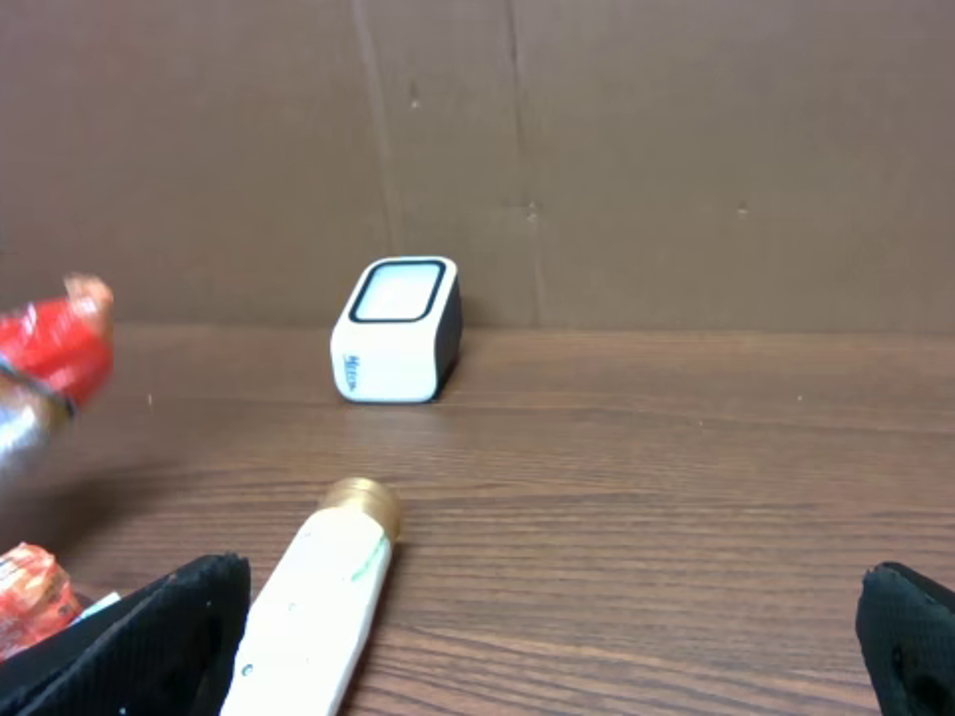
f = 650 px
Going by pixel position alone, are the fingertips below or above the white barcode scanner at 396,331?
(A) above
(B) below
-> B
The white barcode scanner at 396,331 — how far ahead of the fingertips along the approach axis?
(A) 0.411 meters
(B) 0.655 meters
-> A
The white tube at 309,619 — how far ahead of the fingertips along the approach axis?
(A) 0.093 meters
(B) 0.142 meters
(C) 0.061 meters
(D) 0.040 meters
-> B
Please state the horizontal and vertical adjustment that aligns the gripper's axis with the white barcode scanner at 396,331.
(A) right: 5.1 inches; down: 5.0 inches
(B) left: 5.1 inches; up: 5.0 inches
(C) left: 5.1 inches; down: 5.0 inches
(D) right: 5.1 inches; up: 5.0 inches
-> C
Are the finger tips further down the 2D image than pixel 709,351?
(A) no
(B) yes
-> B
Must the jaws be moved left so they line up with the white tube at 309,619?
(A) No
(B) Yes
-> B
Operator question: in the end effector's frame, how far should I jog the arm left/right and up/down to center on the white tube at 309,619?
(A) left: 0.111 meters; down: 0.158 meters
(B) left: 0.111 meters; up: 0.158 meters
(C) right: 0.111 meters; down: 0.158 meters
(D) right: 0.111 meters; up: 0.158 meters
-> A
